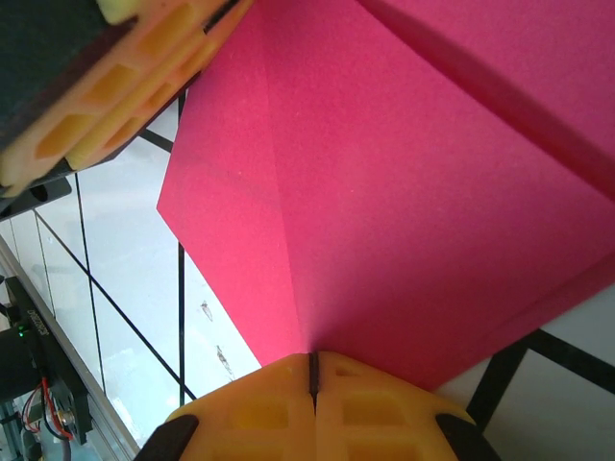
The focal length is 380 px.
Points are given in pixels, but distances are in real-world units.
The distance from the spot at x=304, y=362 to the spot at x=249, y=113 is 6 cm.
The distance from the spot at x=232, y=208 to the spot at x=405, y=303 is 5 cm.
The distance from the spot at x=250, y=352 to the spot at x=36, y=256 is 28 cm.
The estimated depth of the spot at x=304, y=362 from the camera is 8 cm.
